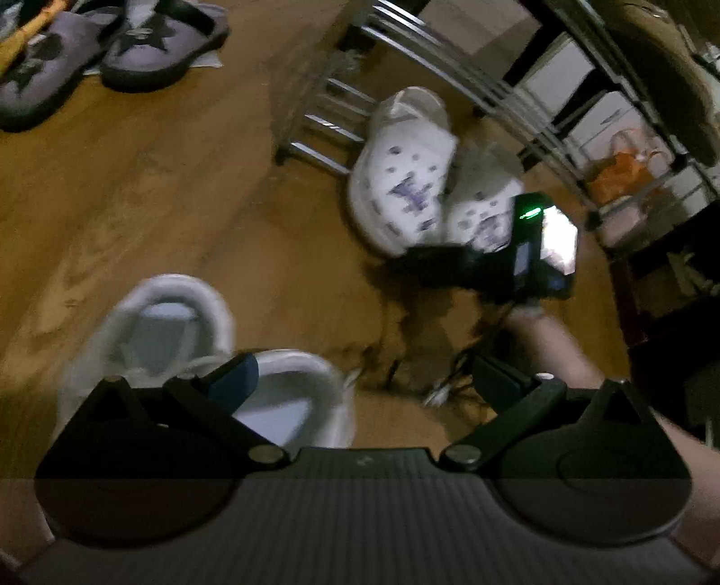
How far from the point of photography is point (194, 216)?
10.79 inches

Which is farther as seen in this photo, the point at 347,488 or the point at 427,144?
the point at 427,144

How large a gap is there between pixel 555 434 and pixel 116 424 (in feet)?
0.337

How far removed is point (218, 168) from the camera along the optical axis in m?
0.305

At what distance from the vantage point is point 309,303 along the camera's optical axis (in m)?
0.304

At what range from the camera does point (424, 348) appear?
345 millimetres

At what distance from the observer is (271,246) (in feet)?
1.006

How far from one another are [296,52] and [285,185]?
0.328m

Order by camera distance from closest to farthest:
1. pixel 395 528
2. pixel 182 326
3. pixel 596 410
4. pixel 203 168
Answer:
pixel 395 528 → pixel 596 410 → pixel 182 326 → pixel 203 168

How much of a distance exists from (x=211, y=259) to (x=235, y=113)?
0.662 ft

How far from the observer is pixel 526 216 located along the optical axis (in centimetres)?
23.4

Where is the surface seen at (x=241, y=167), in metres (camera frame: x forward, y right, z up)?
(0.320, -0.125, 0.132)

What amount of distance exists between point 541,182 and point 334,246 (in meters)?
0.689

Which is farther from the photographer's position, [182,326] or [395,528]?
[182,326]

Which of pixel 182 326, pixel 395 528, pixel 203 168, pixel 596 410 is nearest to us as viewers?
pixel 395 528

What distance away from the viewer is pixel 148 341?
200mm

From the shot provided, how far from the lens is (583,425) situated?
0.210 ft

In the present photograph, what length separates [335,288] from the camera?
324 millimetres

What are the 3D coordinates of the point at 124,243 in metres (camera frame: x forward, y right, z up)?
(0.231, -0.198, 0.042)

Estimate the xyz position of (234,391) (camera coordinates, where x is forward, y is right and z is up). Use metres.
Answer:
(0.115, -0.047, -0.035)

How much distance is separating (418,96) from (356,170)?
0.136m

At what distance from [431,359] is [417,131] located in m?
0.249
